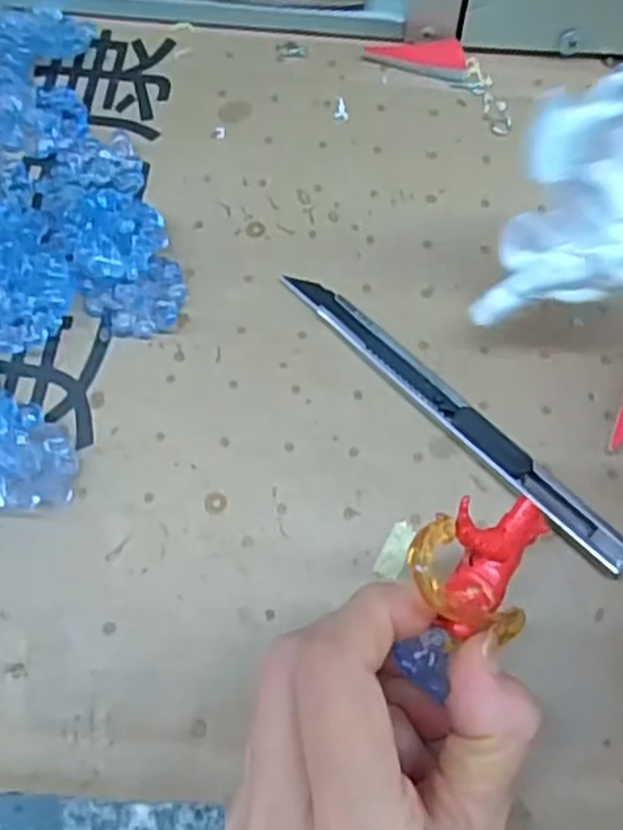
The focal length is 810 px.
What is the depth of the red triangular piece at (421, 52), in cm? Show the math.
Edges: (364, 48), (465, 56)
Physical size: about 3.9 cm
Size in the image = sqrt((465 - 364)^2 + (56 - 48)^2) = 101 px
Distance = focal length * physical size / size in the image = 810 * 3.9 / 101 = 31.3 cm
